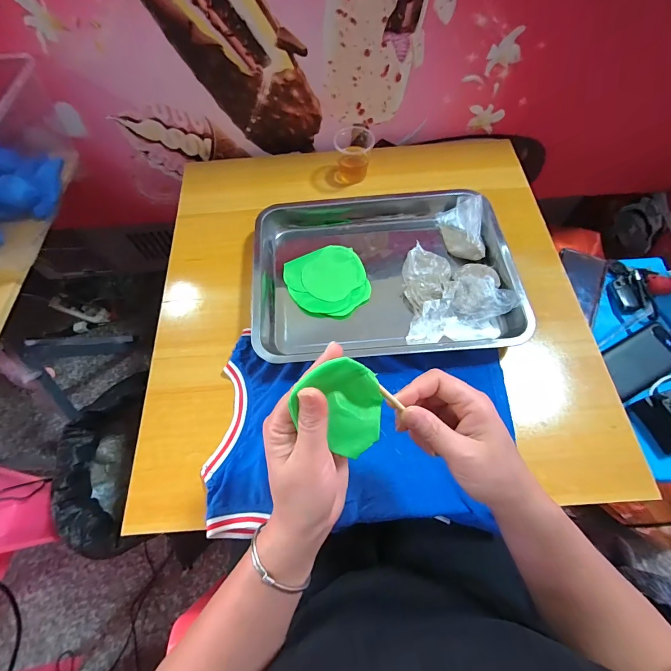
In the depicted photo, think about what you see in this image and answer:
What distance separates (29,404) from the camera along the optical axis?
1001 millimetres

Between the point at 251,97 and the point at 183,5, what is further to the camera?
the point at 251,97

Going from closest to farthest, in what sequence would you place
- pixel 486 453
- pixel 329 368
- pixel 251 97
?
pixel 329 368 → pixel 486 453 → pixel 251 97

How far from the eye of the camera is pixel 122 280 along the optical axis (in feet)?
3.838

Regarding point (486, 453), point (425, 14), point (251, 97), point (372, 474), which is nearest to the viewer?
point (486, 453)

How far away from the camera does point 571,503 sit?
0.402 metres

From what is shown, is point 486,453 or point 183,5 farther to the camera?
point 183,5

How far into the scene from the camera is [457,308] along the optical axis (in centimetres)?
46.6

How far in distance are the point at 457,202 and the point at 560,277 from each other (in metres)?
0.192

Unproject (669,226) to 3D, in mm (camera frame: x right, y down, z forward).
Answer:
(926, -303, 935)

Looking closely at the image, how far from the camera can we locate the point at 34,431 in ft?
3.160

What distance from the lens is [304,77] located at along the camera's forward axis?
572 mm

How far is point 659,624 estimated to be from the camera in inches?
10.86

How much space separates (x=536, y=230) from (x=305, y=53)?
474mm

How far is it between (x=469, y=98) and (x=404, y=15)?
0.631 ft

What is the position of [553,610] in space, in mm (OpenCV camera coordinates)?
(182, 230, 282)

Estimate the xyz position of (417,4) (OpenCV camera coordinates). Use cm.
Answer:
(12.3, -49.6, 50.6)

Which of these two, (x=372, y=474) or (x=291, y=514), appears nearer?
(x=291, y=514)

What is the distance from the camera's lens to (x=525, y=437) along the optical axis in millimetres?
424

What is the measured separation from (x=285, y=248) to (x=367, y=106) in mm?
317

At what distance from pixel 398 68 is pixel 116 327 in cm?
107.5

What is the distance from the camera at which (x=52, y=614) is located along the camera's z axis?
0.794 meters

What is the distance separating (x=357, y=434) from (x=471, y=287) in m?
0.313
